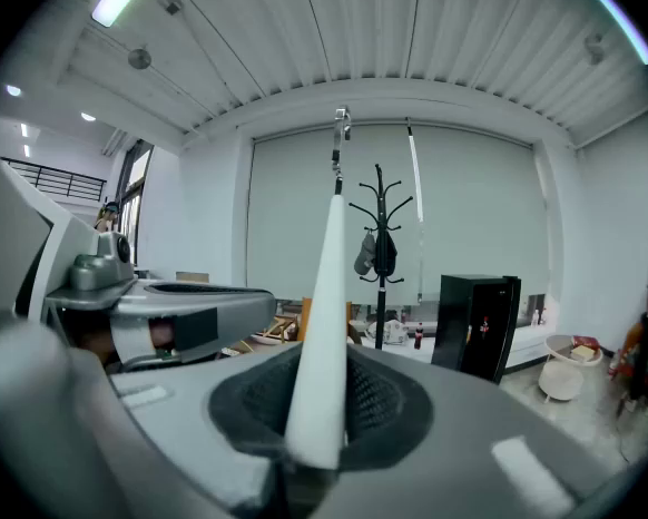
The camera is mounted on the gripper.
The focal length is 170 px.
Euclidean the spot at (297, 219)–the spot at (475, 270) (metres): 1.78
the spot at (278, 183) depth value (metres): 1.65
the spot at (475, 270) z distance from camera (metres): 1.25
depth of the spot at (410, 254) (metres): 1.39
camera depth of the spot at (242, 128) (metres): 1.56
